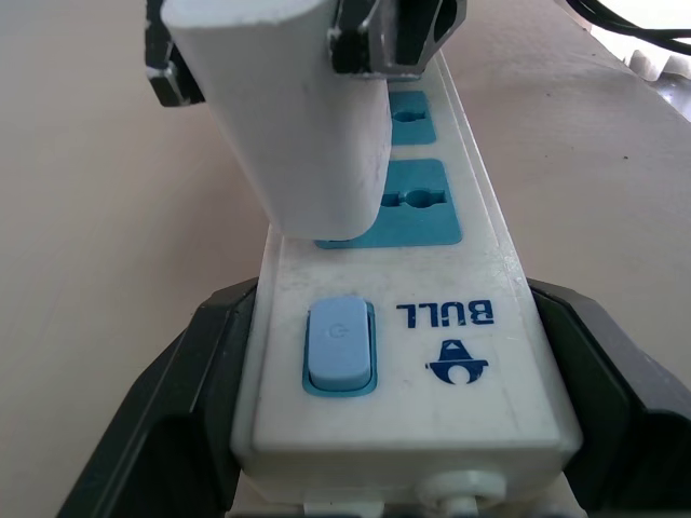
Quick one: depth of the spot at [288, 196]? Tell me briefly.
From where the picture was taken, the spot at [288, 196] is about 7.6 cm away.

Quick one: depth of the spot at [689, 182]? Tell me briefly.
From where the picture was taken, the spot at [689, 182] is about 15.5 cm away.

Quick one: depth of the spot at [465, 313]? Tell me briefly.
From where the picture was taken, the spot at [465, 313] is about 8.1 cm away.

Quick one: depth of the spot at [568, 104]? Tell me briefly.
From where the picture was taken, the spot at [568, 104] is about 19.6 cm away.

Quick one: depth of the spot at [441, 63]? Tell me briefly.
From where the picture was taken, the spot at [441, 63] is about 15.6 cm away.

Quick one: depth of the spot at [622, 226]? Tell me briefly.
From where the picture was taken, the spot at [622, 226] is about 14.2 cm away.

